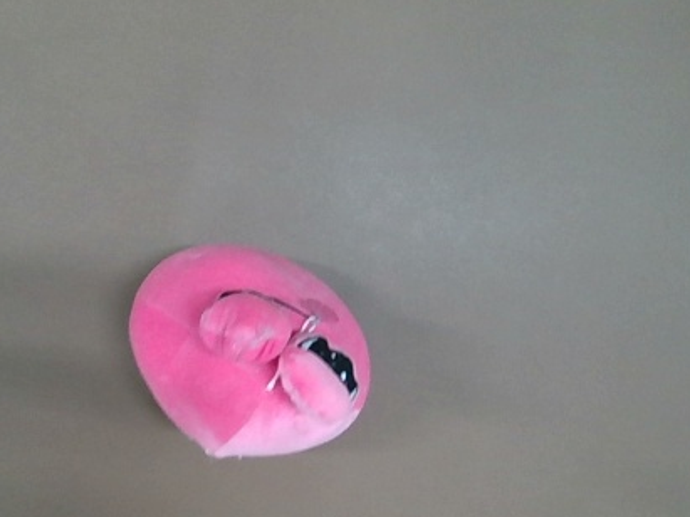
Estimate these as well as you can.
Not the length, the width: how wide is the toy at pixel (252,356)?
17.1 centimeters
